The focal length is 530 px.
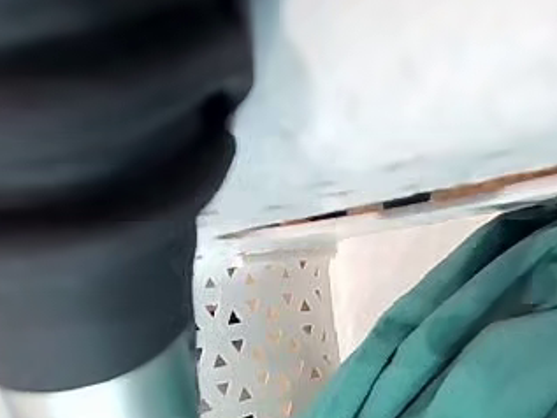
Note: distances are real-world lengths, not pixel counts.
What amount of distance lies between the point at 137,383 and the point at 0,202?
0.032 metres

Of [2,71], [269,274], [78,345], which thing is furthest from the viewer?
[269,274]

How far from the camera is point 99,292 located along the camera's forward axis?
63 mm

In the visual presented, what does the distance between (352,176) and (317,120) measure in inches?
0.52

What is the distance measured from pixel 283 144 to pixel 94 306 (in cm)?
3.4

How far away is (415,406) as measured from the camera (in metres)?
0.165

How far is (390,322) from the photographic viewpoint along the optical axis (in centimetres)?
18.6

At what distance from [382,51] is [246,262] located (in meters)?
0.175

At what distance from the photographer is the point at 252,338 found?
0.227 m

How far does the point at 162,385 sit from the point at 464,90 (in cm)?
5.6

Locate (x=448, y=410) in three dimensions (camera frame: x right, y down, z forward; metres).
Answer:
(0.048, 0.056, 0.145)

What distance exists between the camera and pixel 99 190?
0.056 metres

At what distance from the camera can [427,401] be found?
15.7 cm

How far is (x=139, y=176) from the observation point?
0.058 metres

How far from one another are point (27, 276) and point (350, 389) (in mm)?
151

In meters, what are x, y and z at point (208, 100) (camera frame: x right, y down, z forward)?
(-0.008, -0.013, 0.064)

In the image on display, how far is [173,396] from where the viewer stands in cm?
7.7

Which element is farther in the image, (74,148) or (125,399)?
(125,399)

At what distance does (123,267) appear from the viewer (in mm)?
62

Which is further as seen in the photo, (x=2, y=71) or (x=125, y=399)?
(x=125, y=399)

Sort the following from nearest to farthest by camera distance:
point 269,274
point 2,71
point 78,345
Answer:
1. point 2,71
2. point 78,345
3. point 269,274

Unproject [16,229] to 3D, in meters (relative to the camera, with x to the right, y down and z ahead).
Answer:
(-0.026, 0.002, 0.055)

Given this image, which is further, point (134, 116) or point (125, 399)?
point (125, 399)
